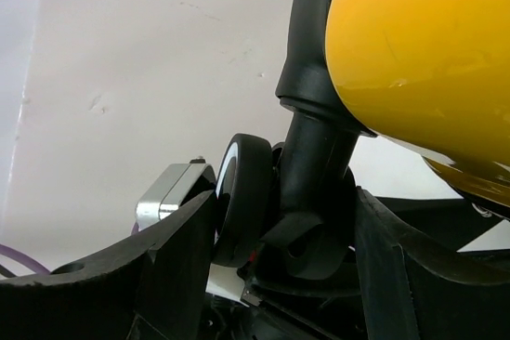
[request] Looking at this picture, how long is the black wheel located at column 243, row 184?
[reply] 4.9 cm end to end.
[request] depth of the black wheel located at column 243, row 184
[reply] Somewhere near 13.1 cm.
